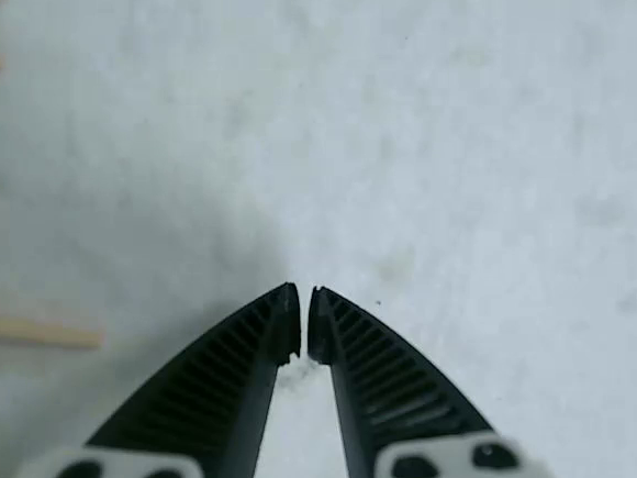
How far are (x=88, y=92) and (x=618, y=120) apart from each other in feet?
0.539

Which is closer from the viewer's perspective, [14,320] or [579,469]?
[14,320]

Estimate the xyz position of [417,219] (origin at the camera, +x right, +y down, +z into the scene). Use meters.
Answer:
(0.030, -0.006, 0.146)

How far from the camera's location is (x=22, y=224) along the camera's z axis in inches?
4.59

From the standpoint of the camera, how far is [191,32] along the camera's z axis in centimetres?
12.7

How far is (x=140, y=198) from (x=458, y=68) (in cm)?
9.9

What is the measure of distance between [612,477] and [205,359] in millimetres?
154

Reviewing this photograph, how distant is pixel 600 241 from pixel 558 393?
5.3 centimetres

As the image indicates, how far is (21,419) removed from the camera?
0.117m

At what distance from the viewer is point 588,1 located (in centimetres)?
16.3

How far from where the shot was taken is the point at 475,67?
0.151m

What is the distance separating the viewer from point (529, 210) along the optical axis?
0.158 meters

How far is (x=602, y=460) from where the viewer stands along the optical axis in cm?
16.8

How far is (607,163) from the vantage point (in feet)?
0.545

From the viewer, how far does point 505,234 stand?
0.155 metres

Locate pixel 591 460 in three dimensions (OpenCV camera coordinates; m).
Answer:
(0.094, 0.076, 0.166)

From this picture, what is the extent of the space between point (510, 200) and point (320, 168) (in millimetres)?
63

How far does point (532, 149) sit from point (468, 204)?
29 millimetres

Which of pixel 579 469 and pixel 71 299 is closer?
pixel 71 299

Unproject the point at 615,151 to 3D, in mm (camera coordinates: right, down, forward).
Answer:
(101, -30, 167)
